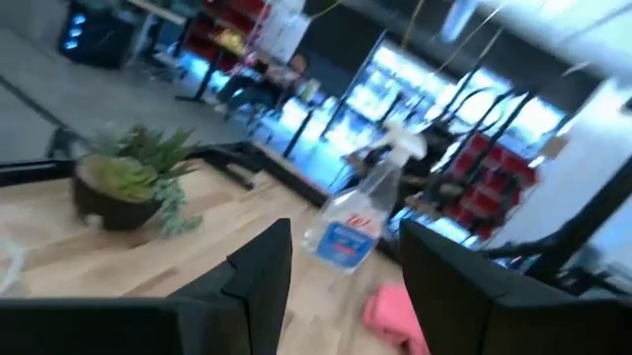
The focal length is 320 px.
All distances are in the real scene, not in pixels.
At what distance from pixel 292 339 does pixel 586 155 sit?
4.119 meters

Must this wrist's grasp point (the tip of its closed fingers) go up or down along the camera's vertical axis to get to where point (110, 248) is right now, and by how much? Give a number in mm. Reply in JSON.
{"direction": "down", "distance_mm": 57}

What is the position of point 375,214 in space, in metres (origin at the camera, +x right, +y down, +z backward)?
(0.097, 0.057, -0.539)

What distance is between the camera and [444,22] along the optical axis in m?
3.574

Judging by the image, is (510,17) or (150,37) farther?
(150,37)

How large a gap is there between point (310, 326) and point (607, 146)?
4.174 metres

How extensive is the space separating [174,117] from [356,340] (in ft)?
11.130

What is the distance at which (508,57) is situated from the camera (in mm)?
3513

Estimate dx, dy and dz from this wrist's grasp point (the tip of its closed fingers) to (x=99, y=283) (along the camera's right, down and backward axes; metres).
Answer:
(-0.226, 0.082, -0.202)

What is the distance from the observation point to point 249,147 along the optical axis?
2.785 ft

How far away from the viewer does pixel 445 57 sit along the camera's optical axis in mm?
3610

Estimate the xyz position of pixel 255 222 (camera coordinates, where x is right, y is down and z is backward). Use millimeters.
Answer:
(-112, 74, -568)

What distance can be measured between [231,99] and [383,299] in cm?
402.9

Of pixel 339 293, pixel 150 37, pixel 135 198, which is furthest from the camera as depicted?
pixel 150 37

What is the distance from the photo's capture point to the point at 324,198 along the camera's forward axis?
0.790 meters

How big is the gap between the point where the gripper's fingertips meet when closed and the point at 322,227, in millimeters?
455

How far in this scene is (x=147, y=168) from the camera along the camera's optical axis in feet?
1.250

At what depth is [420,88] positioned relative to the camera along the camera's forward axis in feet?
11.980

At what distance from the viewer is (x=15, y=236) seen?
308 millimetres

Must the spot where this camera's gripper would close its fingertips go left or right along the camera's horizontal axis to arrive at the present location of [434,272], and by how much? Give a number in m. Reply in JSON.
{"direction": "right", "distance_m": 0.019}

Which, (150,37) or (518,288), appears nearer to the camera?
(518,288)

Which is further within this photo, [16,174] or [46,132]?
[46,132]

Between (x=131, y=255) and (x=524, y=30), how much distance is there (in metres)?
4.228

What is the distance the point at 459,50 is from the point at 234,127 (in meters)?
2.814

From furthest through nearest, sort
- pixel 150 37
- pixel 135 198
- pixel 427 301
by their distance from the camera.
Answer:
1. pixel 150 37
2. pixel 135 198
3. pixel 427 301

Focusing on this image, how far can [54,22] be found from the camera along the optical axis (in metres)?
3.251

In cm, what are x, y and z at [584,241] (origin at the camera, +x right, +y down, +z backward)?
(55.1, 12.5, -65.5)
